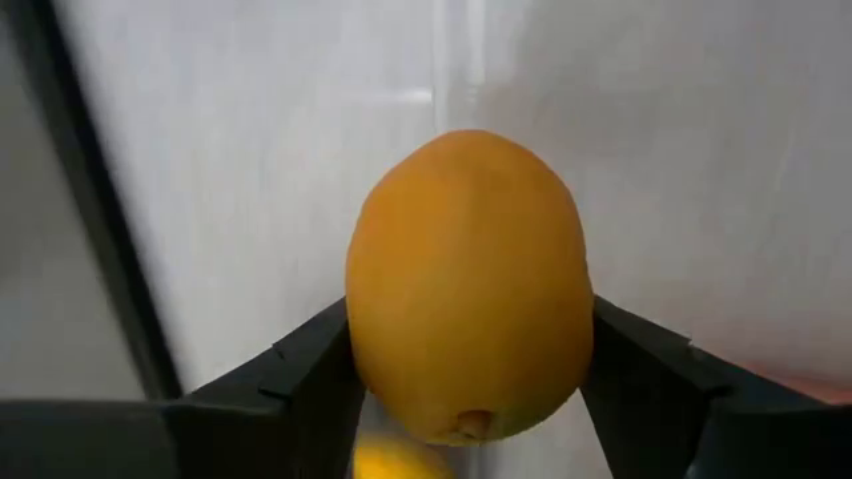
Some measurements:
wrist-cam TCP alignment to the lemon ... left 0.3 centimeters / up 2.2 centimeters
